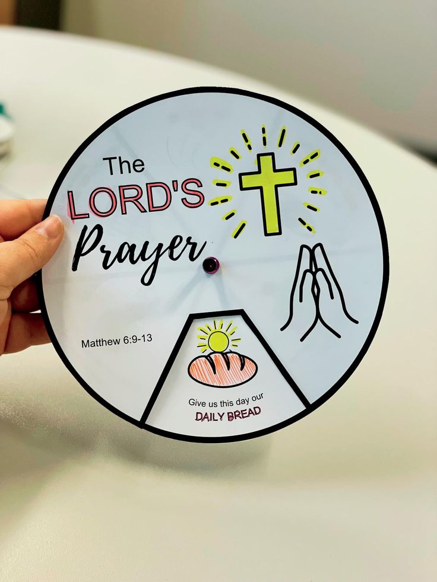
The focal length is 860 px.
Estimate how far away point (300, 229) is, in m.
0.464
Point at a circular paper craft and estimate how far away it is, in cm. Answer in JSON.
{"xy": [215, 266], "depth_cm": 46.5}
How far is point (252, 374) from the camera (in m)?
0.470
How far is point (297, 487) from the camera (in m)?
0.483
